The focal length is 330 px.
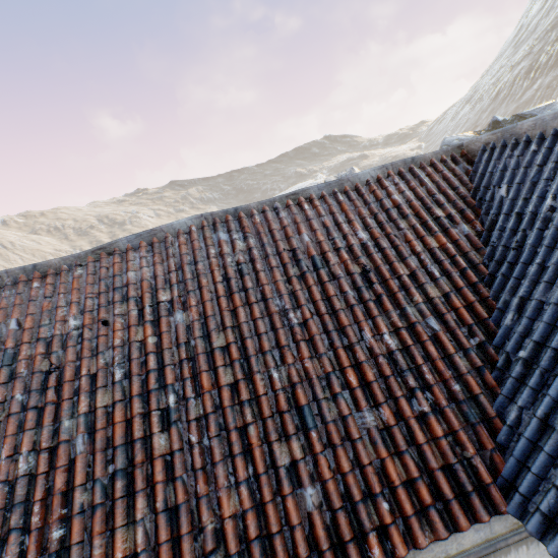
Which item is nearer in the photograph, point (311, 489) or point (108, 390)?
point (311, 489)

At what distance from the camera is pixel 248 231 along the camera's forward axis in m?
4.68

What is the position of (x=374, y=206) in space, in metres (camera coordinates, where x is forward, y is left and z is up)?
(4.73, -1.41, 1.07)

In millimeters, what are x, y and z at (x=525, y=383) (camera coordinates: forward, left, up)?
(2985, -2301, -969)

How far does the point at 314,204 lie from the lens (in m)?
4.86

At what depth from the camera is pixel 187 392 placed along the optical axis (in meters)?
3.50

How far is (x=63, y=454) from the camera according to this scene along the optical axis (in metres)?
3.32

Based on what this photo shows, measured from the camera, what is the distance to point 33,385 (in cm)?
375

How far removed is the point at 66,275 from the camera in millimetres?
4623

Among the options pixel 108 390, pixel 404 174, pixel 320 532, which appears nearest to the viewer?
pixel 320 532

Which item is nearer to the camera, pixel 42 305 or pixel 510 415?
pixel 510 415

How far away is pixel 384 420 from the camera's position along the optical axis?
317cm

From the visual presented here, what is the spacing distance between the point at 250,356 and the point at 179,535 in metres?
1.64

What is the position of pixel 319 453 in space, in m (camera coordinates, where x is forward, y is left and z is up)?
(3.05, -0.38, -1.62)

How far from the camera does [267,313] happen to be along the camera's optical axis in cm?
396

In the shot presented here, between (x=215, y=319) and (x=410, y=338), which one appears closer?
(x=410, y=338)

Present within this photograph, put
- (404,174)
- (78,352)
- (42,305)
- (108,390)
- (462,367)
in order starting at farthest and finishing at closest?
1. (404,174)
2. (42,305)
3. (78,352)
4. (108,390)
5. (462,367)

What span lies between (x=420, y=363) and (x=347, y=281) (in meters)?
1.28

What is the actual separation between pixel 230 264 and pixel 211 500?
8.48 feet

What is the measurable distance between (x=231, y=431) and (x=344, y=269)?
230cm

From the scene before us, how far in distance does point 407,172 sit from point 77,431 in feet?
18.0

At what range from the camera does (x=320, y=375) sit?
350 cm

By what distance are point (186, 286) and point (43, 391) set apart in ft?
6.33
